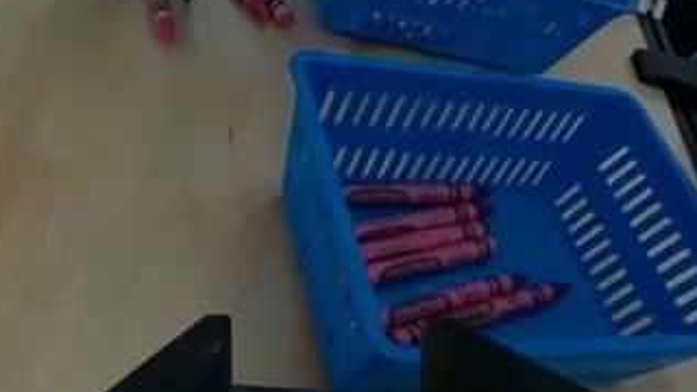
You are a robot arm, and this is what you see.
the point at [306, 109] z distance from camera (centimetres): 22.3
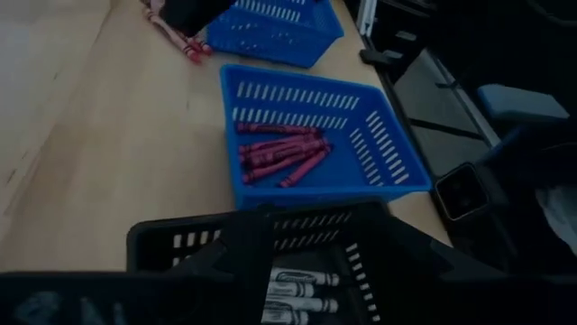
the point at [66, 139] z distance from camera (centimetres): 20.3
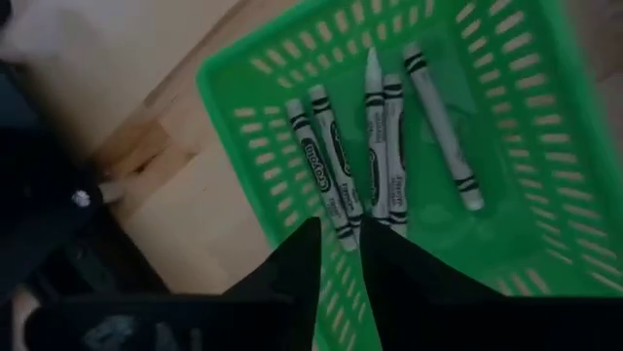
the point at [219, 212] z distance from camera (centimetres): 18.8
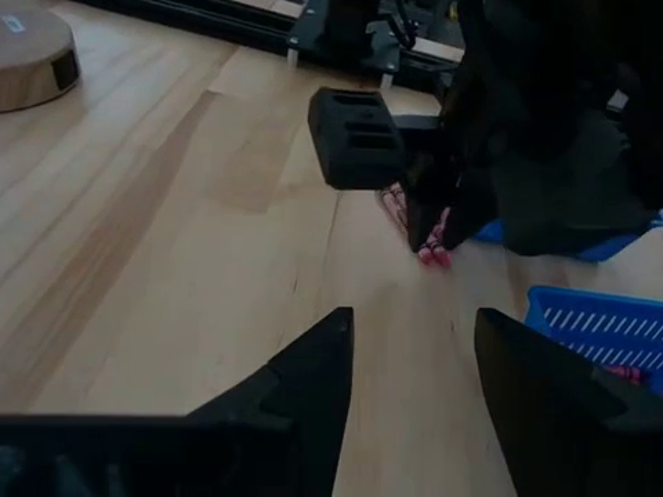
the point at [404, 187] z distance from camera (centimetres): 22.6
